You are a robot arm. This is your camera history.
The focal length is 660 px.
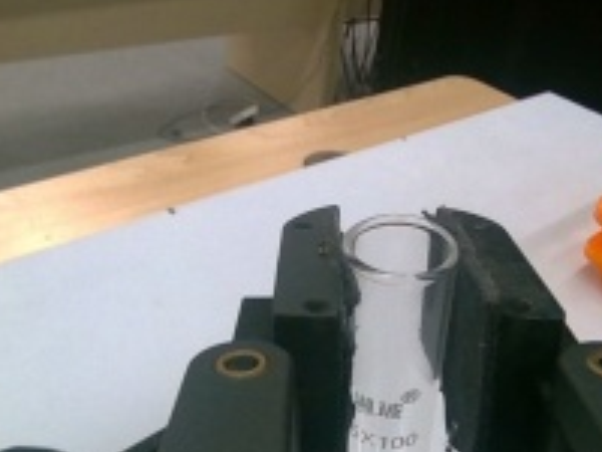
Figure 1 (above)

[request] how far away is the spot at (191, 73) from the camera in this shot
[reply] 2279 mm
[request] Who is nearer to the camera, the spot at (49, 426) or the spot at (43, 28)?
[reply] The spot at (49, 426)
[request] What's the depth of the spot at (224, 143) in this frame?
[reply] 518 mm
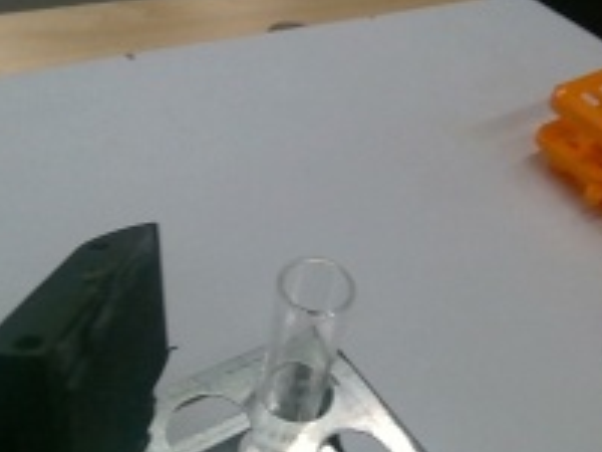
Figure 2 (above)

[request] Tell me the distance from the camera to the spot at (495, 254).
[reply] 323 mm
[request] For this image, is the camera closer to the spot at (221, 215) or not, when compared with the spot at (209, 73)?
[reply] Yep
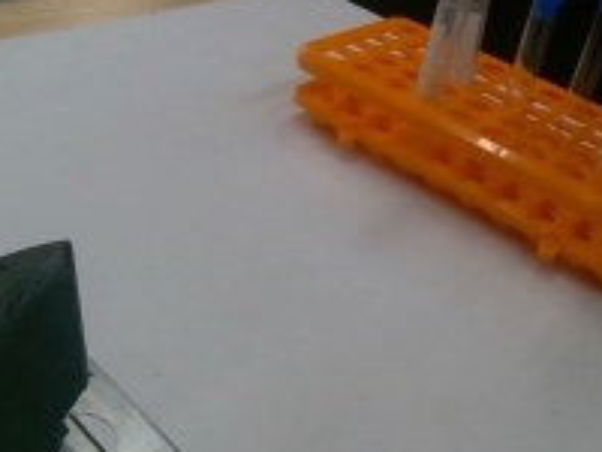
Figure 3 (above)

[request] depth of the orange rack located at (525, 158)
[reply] 341 mm
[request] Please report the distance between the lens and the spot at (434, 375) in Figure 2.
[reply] 260 mm
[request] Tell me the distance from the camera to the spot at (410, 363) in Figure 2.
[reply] 261 mm
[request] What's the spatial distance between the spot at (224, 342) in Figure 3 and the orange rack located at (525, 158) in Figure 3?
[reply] 186 mm
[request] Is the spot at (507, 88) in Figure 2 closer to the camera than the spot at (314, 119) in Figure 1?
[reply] Yep
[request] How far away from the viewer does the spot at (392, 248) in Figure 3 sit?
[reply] 341 mm
